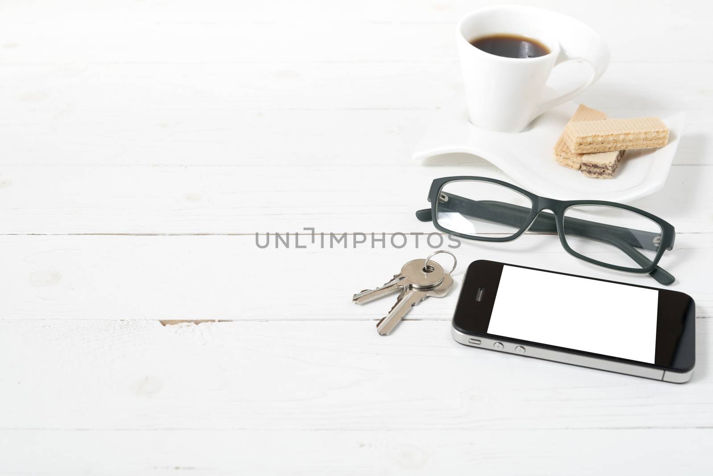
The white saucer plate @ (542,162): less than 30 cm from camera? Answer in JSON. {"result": false}
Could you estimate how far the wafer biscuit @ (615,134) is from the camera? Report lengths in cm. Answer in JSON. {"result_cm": 57.6}
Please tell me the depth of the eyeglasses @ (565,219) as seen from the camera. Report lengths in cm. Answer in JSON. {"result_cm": 56.3}
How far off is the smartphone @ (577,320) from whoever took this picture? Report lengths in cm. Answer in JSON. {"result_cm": 49.5}
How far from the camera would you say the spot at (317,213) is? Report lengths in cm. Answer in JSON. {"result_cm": 59.2}
